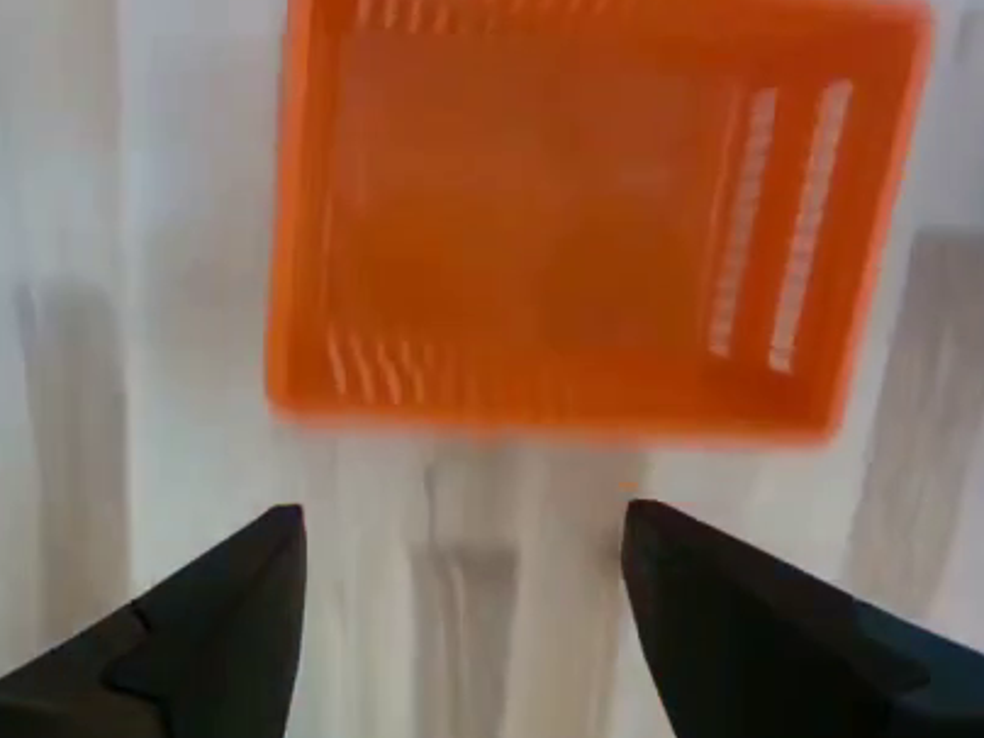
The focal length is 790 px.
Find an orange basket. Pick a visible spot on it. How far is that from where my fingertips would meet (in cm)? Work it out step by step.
Where the fingertips would meet: at (465, 540), depth ≈ 11.0 cm
Orange basket: at (597, 135), depth ≈ 24.0 cm
Ahead = object depth − fingertip depth = 24.0 − 11.0 = 13.0 cm
Right of the fingertips ≈ 5.3 cm
Down from the fingertips ≈ -10.1 cm
Straight-line distance = √(ahead² + right² + down²) = √(13.0² + 5.3² + (-10.1)²) = 17.3 cm
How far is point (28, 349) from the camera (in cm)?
23.8
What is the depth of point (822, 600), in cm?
7.5
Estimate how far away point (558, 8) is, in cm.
20.2
